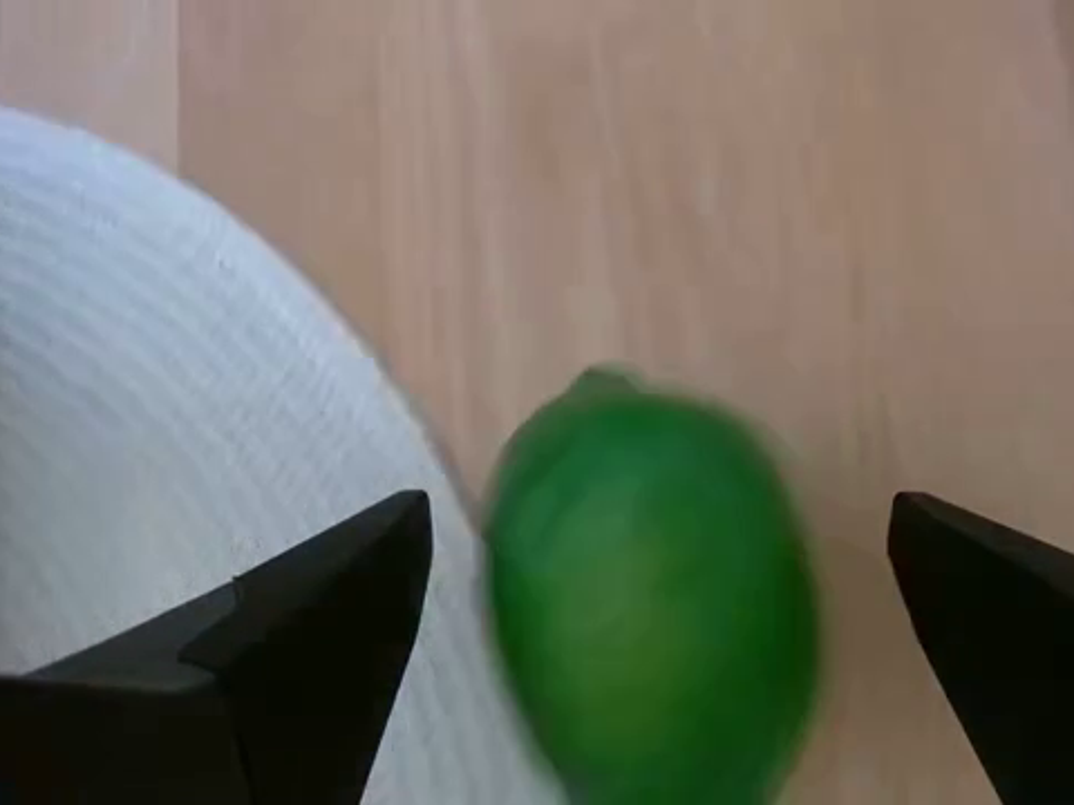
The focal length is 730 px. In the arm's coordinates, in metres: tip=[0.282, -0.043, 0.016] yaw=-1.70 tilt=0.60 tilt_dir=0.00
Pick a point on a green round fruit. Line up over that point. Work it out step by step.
Green round fruit: pixel (649, 578)
Going straight down, the gripper lands at: (661, 535)
Error right in the image ≈ -0.001 m
Error up in the image ≈ -0.006 m
Image right, in the arm's axes = (cos(yaw), sin(yaw)) = (cos(-1.70), sin(-1.70)) = (-0.129, -0.992)
Image up, in the arm's axes = (-sin(yaw), cos(yaw)) = (0.992, -0.129)
Move = error right × image right + error up × image up = -0.001 × (-0.129, -0.992) + (-0.006) × (0.992, -0.129) = (-0.006, 0.002) m
Goal = tip + move = (0.282, -0.043) + (-0.006, 0.002) = (0.276, -0.041) m
Length of the move = √((-0.006)² + 0.002²) = 0.006 m
Lined up to begin with (within 0.02 m)? 0.006 < 0.02, so yes
